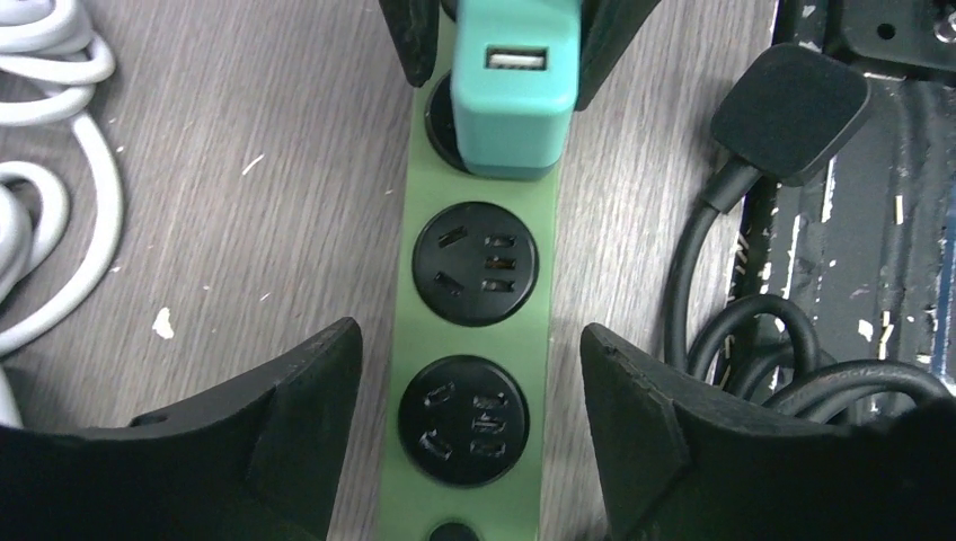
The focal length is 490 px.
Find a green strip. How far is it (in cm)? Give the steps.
Pixel: (419, 504)
Edges: (398, 276), (550, 289)
Apparent span = √((550 - 398)² + (289 - 276)²) = 153 px
Actual span ≈ 4.4 cm
Depth = focal length · actual span / apparent span = 490 · 4.4 / 153 = 14.1 cm
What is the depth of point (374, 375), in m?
0.17
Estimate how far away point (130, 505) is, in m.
0.06
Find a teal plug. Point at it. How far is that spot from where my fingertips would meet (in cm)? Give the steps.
Where the fingertips would meet: pixel (469, 332), depth ≈ 14.9 cm
Teal plug: pixel (515, 61), depth ≈ 9.9 cm
Ahead = object depth - fingertip depth = 9.9 - 14.9 = -5.0 cm
Right of the fingertips ≈ 1.0 cm
Down from the fingertips ≈ -6.1 cm
Total distance = √(ahead² + right² + down²) = √((-5.0)² + 1.0² + (-6.1)²) = 8.0 cm
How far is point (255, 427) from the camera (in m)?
0.08
